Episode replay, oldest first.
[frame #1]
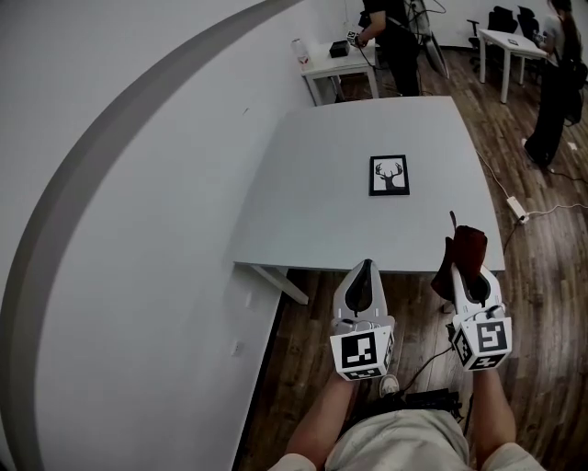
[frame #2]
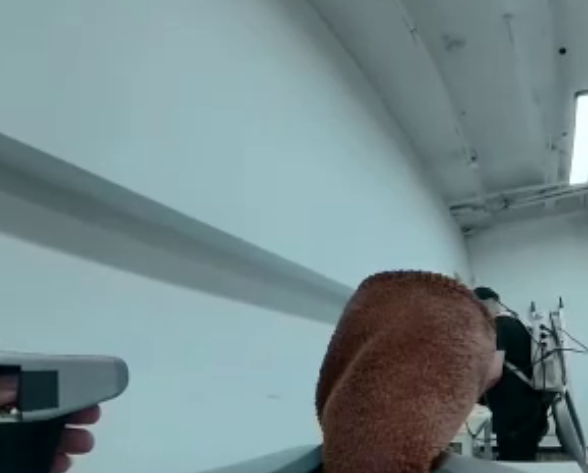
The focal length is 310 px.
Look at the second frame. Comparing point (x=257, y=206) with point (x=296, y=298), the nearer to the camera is point (x=257, y=206).
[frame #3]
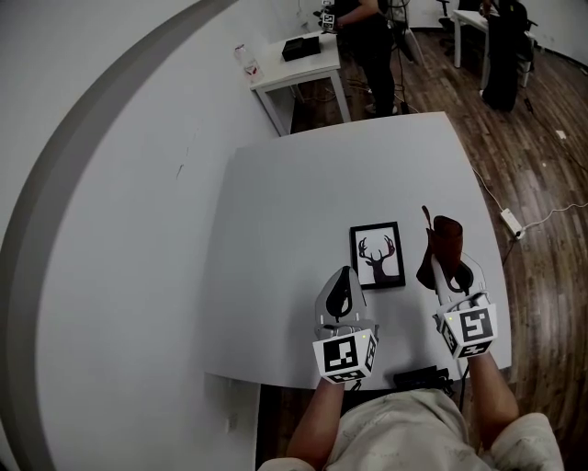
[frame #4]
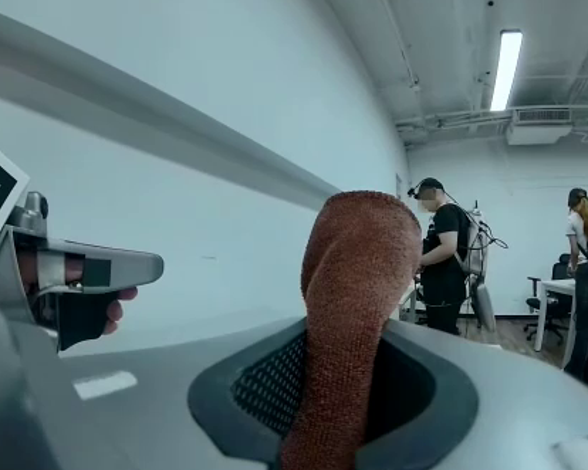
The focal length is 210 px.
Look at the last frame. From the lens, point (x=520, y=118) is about 1.63 m away.
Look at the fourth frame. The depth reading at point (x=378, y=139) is 2.11 m.
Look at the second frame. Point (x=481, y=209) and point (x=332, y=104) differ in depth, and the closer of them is point (x=332, y=104).
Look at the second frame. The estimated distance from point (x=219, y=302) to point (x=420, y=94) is 2.19 m.
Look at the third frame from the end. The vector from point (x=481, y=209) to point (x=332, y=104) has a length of 2.63 m.
